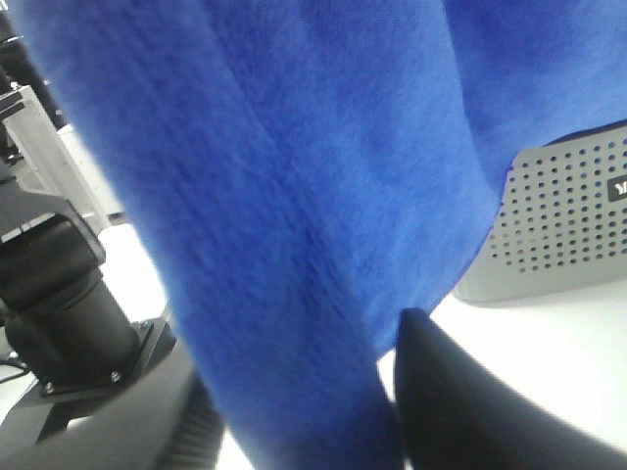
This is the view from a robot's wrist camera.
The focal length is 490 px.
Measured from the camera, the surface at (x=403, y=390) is 11 centimetres away.
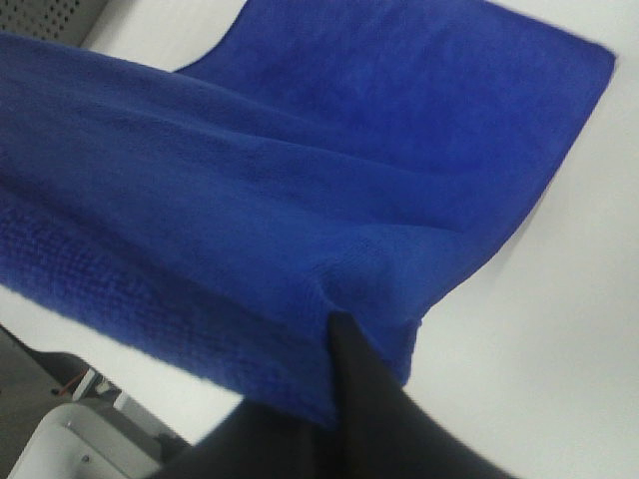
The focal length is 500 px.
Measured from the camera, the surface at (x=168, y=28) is 50 centimetres away.
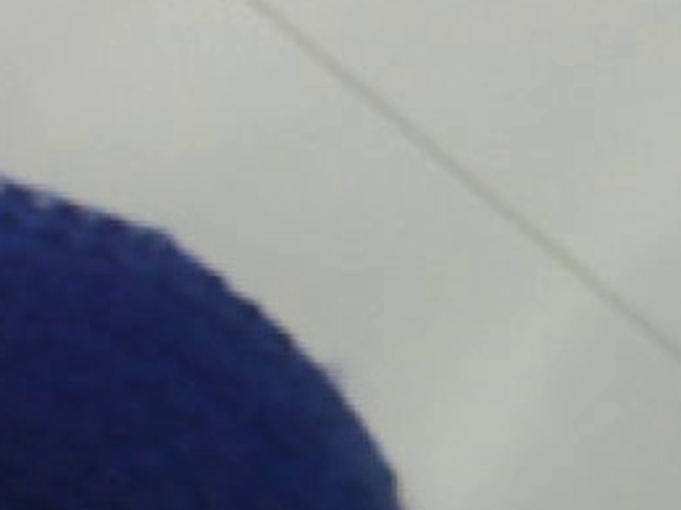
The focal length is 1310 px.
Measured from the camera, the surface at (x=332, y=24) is 58 centimetres away.
